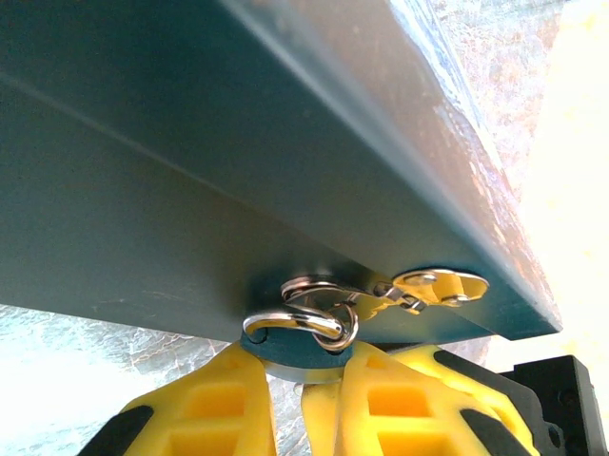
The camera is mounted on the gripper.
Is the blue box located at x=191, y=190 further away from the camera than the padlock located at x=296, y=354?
no
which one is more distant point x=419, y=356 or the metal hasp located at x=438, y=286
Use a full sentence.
Of point x=419, y=356 and the metal hasp located at x=438, y=286, the more distant from the viewpoint is point x=419, y=356.
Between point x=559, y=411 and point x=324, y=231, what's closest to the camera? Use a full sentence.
Looking at point x=559, y=411 and point x=324, y=231, the camera sits closer to point x=324, y=231.
